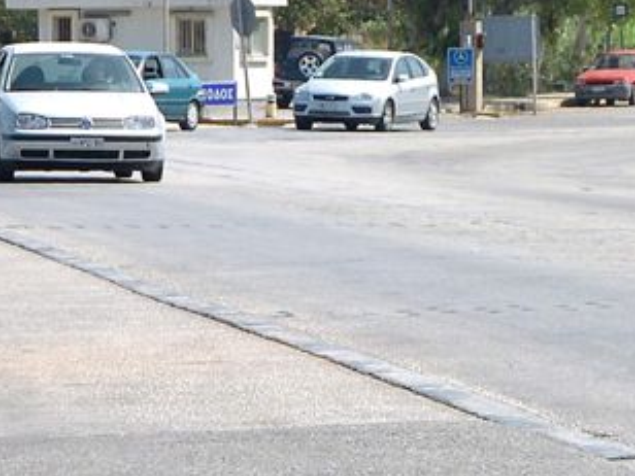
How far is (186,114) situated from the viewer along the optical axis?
186 feet

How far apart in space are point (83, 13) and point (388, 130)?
21.3 m

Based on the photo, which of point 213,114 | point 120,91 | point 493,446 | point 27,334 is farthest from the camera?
point 213,114

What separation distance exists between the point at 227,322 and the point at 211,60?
59.3m

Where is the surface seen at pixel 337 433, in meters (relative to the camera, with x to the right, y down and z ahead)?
(0.07, 0.74, 10.59)

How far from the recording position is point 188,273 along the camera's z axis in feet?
62.5

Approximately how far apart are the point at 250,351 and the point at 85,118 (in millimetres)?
18394

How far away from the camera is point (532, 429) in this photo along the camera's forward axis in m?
10.6

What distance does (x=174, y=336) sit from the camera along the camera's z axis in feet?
47.5

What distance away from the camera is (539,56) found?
7595 centimetres

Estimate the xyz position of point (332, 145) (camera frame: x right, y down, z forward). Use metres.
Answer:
(0.27, -1.62, 48.61)

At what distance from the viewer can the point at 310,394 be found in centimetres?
1191

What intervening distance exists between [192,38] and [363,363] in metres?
62.5

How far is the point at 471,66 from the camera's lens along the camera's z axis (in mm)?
68561

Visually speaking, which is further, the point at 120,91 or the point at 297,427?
the point at 120,91

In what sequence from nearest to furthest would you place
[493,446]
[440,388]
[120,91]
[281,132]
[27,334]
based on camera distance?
[493,446]
[440,388]
[27,334]
[120,91]
[281,132]

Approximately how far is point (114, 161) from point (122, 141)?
32cm

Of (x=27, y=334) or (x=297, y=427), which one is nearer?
(x=297, y=427)

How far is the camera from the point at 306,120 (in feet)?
184

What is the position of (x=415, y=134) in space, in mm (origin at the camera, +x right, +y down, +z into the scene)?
(1932, -2034, 55067)

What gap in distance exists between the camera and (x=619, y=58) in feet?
257

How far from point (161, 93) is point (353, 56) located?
16.4ft

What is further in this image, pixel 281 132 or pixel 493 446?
pixel 281 132
